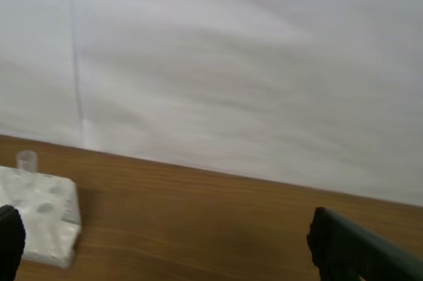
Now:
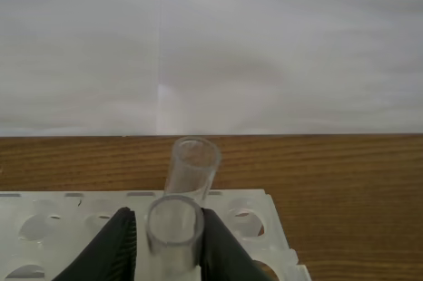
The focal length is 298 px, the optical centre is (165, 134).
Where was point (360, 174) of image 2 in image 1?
[197, 195]
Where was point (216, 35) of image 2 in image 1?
[114, 97]
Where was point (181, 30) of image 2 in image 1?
[95, 92]
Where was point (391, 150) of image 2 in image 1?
[230, 186]
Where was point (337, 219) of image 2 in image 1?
[161, 217]
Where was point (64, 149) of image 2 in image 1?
[26, 147]
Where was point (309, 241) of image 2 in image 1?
[136, 224]
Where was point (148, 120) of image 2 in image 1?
[79, 138]
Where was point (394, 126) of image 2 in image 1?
[242, 170]
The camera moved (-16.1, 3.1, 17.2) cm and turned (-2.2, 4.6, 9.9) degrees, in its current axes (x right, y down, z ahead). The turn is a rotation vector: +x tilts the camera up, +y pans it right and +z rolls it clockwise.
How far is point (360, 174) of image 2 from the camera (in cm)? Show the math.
Same point in image 1: (197, 195)
Lens distortion: small
Corrected for the turn = (197, 195) rotated by (2.2, -4.6, -9.9) degrees = (182, 179)
Parallax in x = 182 - 360 = -178 px
Pixels from centre = 182 - 165 = 17 px
Depth = (focal length * move right - pixels from centre * move ahead) / parallax = (298 * (-16.1) - 17 * 17.2) / (-178) = (-4797.8 - 292.4) / (-178) = -5090.2 / (-178) = 28.6 cm
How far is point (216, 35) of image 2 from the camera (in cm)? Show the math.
Same point in image 1: (114, 97)
Lens distortion: small
Corrected for the turn = (114, 97) rotated by (2.2, -4.6, -9.9) degrees = (82, 96)
Parallax in x = 82 - 216 = -134 px
Pixels from centre = 82 - 165 = -83 px
Depth = (focal length * move right - pixels from centre * move ahead) / parallax = (298 * (-16.1) - (-83) * 17.2) / (-134) = (-4797.8 - (-1427.6)) / (-134) = -3370.2 / (-134) = 25.2 cm
